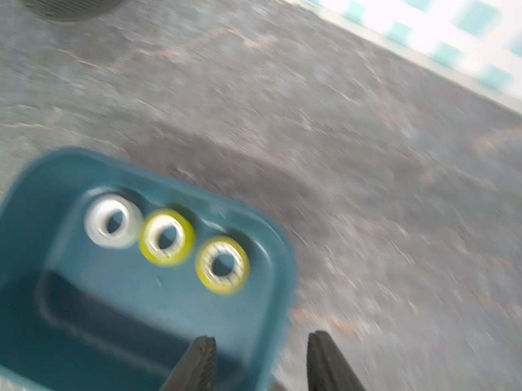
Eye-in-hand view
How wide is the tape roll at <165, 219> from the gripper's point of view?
About 50 millimeters.
